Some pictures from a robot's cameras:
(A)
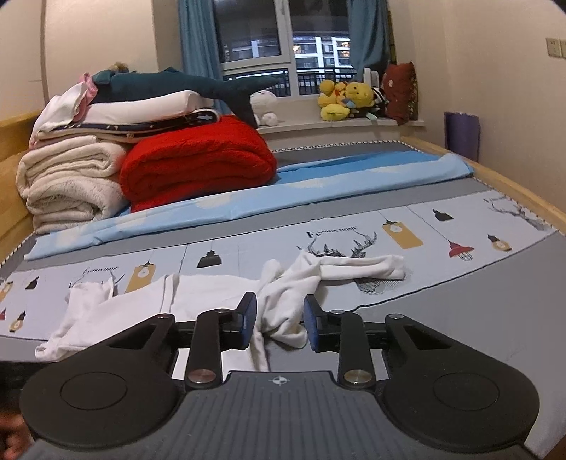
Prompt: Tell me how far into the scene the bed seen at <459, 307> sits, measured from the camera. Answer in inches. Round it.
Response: Approximately 14in.

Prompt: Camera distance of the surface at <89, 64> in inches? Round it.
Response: Approximately 38in.

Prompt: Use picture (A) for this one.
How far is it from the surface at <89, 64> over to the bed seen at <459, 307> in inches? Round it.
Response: Approximately 74in.

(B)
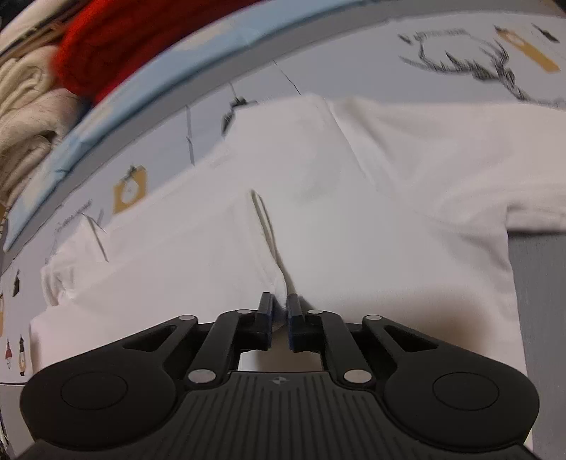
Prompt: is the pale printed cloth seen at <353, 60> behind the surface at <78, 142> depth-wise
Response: No.

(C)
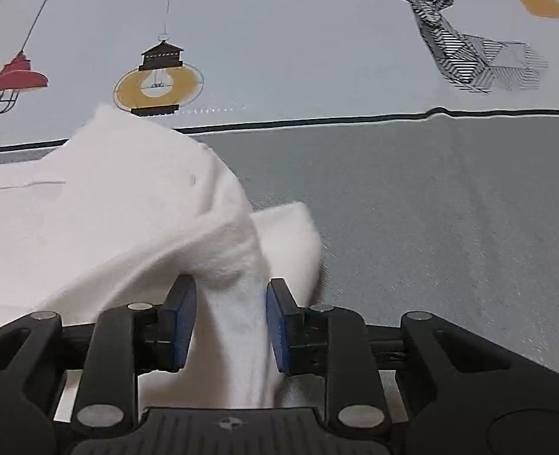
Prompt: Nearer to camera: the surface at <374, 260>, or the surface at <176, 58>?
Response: The surface at <374, 260>.

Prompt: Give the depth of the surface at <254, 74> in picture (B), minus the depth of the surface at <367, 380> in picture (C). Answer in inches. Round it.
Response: 9in.

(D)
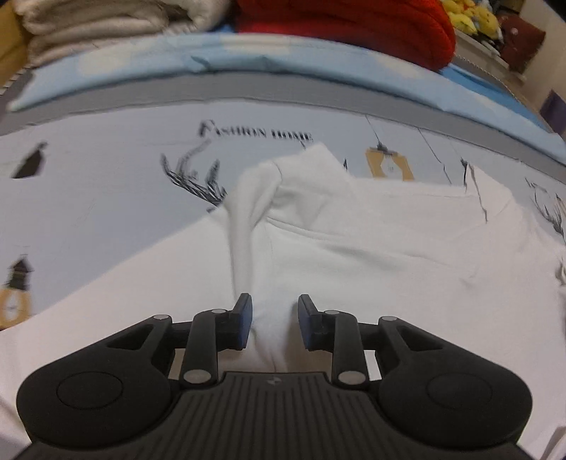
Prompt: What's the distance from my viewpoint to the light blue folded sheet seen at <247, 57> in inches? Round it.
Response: Approximately 13in.

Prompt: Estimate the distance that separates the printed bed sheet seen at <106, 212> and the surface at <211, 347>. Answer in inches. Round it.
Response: Approximately 8in.

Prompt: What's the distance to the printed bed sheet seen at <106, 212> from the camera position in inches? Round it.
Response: Approximately 8in.

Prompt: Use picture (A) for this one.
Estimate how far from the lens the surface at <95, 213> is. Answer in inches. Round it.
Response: Approximately 33in.

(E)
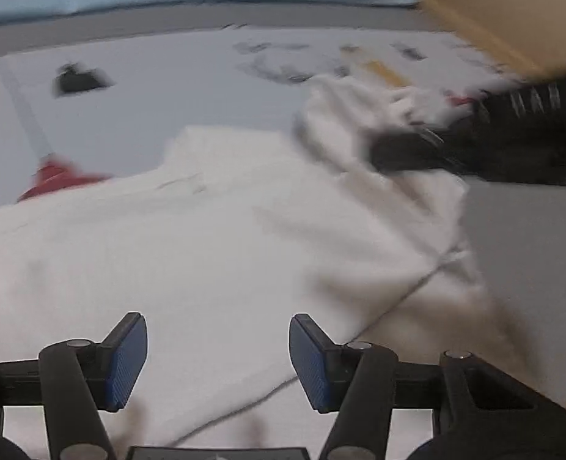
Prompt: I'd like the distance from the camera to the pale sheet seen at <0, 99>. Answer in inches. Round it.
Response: Approximately 14in.

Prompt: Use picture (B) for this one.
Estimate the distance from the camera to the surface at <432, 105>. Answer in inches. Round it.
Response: Approximately 8in.

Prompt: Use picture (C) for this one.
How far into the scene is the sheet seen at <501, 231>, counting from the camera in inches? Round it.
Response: Approximately 9in.

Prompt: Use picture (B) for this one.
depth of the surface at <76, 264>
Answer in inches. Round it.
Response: Approximately 10in.

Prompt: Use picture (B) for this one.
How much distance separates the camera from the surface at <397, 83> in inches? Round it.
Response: Approximately 9in.

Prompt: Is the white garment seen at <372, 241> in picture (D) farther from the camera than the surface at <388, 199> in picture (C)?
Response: No.

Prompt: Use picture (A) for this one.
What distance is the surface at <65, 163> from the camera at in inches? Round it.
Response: Approximately 31in.

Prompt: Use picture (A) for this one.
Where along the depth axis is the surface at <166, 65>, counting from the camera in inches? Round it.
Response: Approximately 47in.

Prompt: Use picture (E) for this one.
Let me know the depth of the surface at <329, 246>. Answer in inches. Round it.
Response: Approximately 12in.

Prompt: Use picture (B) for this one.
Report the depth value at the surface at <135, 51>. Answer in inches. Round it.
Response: Approximately 17in.

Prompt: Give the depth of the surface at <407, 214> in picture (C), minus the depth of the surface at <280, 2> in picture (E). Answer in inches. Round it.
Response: -21in.

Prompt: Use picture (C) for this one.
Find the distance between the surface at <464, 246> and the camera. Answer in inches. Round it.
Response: Approximately 9in.

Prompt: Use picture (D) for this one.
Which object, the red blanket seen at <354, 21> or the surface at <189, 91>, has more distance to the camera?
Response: The red blanket seen at <354, 21>.

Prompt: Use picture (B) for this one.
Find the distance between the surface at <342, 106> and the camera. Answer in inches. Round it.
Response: Approximately 9in.

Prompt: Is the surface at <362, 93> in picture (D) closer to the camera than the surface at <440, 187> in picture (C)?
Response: No.

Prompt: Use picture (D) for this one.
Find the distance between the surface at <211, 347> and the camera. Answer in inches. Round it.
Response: Approximately 3in.

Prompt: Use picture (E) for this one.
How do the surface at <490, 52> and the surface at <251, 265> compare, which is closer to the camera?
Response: The surface at <251, 265>.

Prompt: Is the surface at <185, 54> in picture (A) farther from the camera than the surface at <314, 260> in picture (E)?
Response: Yes.

